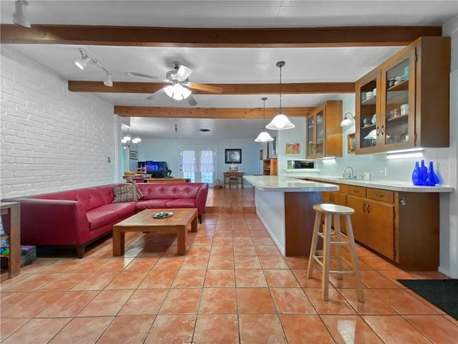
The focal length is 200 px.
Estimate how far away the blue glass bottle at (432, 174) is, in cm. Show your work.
Opposite edges: (432, 161), (432, 186)
Real span: about 24.9 cm
Apparent span = 186 - 161 = 25 px
Depth = focal length * real span / apparent span = 200 * 24.9 / 25 = 199.2 cm
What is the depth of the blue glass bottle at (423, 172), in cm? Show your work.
Opposite edges: (423, 159), (423, 185)
Real span: about 26.6 cm
Apparent span = 185 - 159 = 26 px
Depth = focal length * real span / apparent span = 200 * 26.6 / 26 = 204.6 cm
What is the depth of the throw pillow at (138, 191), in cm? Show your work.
Opposite edges: (134, 181), (141, 199)
Real span: about 39.3 cm
Apparent span = sqrt((141 - 134)^2 + (199 - 181)^2) = 19 px
Depth = focal length * real span / apparent span = 200 * 39.3 / 19 = 413.7 cm
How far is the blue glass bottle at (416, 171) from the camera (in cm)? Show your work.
Opposite edges: (415, 161), (415, 185)
Real span: about 26.0 cm
Apparent span = 185 - 161 = 24 px
Depth = focal length * real span / apparent span = 200 * 26.0 / 24 = 216.7 cm
